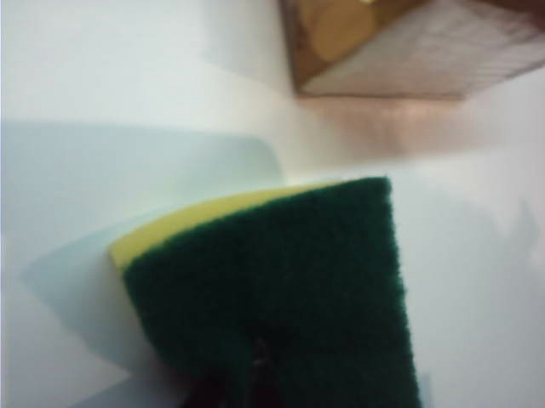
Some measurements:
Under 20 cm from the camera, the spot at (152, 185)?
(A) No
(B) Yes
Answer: B
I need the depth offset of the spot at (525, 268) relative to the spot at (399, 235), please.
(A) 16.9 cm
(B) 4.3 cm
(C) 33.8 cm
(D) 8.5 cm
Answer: B
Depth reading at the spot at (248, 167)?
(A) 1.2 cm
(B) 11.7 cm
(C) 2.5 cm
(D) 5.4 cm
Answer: B
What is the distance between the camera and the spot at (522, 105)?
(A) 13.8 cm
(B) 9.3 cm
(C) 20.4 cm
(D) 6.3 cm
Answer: C
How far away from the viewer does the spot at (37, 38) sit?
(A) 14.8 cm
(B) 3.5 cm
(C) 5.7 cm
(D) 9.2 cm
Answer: D
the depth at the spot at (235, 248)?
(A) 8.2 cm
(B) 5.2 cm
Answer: A
